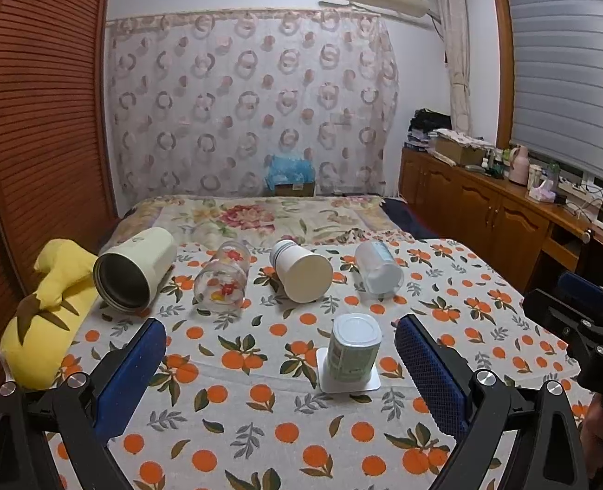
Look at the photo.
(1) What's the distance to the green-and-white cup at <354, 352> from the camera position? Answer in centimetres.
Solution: 23.7 centimetres
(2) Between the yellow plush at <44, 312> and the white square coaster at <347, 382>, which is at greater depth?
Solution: the yellow plush
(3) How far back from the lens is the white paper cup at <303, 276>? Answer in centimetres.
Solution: 36.3 centimetres
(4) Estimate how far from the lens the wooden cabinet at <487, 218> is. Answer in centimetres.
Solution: 141.2 centimetres
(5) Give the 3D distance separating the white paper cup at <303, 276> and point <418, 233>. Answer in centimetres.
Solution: 104.2 centimetres
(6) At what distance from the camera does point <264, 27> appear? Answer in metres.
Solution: 1.682 metres
